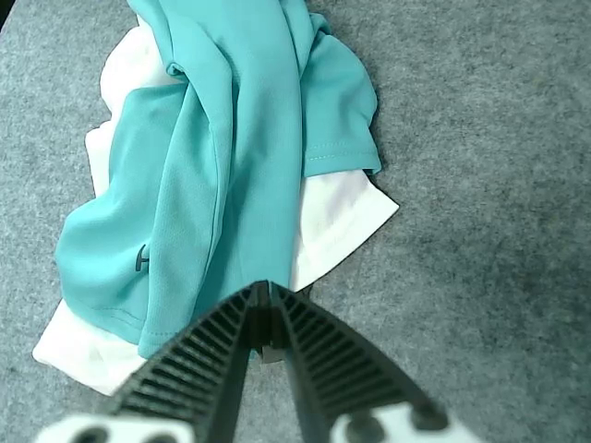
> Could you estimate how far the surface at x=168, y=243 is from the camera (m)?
Depth: 0.219 metres.
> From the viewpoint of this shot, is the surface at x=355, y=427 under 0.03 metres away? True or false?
false
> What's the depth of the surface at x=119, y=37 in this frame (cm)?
That's 34.9 centimetres.
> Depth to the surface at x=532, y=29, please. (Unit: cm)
The camera is 26.6 centimetres from the surface at x=532, y=29.
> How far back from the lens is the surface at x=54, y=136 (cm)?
Close to 34.3 centimetres.
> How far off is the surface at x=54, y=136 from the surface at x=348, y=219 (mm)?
Roughly 255 millimetres.
